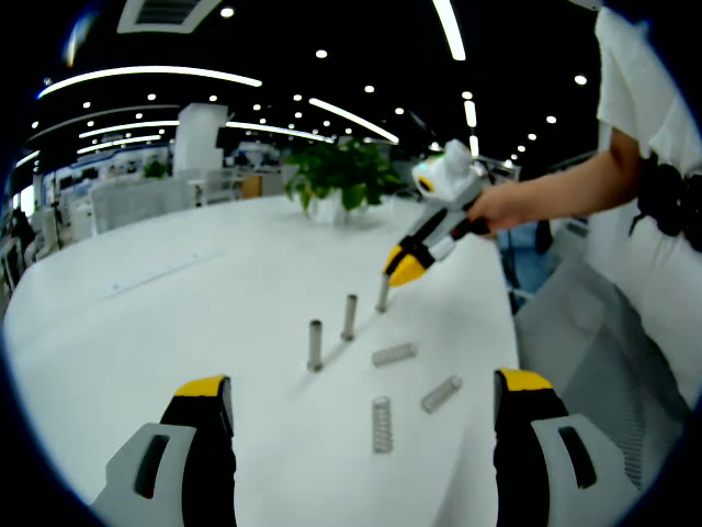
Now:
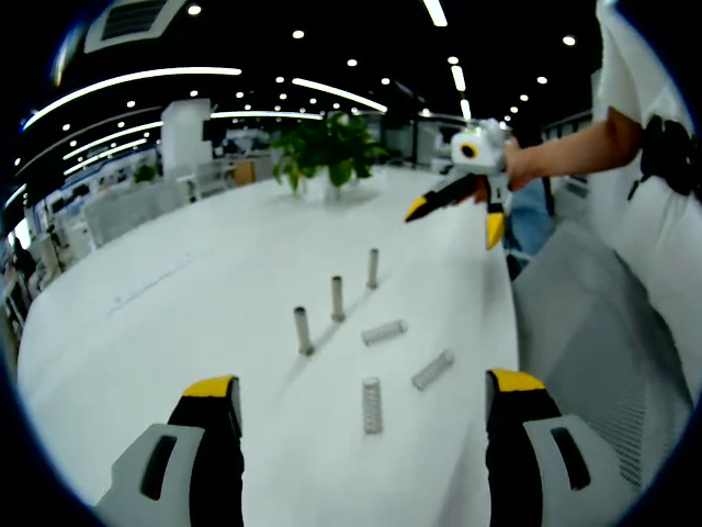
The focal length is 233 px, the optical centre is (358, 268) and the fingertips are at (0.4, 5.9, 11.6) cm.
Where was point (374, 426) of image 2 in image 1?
[384, 445]
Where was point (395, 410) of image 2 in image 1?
[404, 430]
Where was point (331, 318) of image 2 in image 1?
[340, 337]
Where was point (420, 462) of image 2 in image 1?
[428, 481]
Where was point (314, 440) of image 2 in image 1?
[321, 456]
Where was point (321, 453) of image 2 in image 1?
[329, 470]
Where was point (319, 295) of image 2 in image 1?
[329, 313]
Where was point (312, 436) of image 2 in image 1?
[319, 451]
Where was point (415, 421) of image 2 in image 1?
[423, 441]
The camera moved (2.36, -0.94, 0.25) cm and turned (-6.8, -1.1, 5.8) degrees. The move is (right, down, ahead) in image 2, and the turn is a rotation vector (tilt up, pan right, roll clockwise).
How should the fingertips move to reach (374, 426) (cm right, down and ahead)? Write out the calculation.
Same point in image 1: (384, 445)
Lens distortion: too large to triangulate
Depth by eye ≈ 16.1 cm
Right of the camera ≈ 1.3 cm
Down from the camera ≈ 13.0 cm
From the fingertips = (right, down, depth) - fingertips = (1.3, 13.0, 16.1) - (0.4, 5.9, 11.6) = (0.9, 7.1, 4.5) cm
Would closing now pinch that exact spot? no
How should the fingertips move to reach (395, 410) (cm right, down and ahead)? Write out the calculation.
Same point in image 1: (404, 430)
Lens distortion: too large to triangulate
Depth by eye ≈ 17.4 cm
Right of the camera ≈ 3.2 cm
Down from the camera ≈ 12.3 cm
From the fingertips = (right, down, depth) - fingertips = (3.2, 12.3, 17.4) - (0.4, 5.9, 11.6) = (2.8, 6.4, 5.8) cm
Would closing now pinch that exact spot? no
